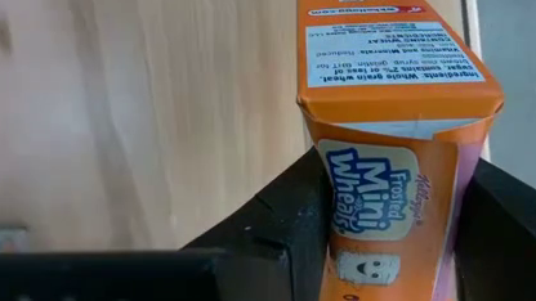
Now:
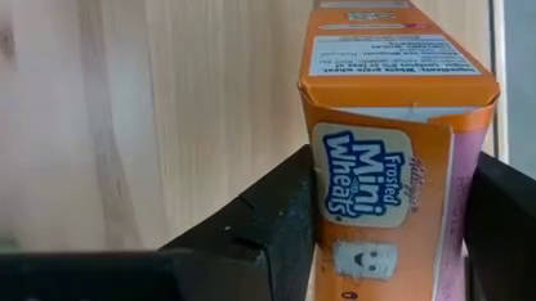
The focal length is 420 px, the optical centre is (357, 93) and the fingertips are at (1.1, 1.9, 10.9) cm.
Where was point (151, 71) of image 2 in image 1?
[147, 59]
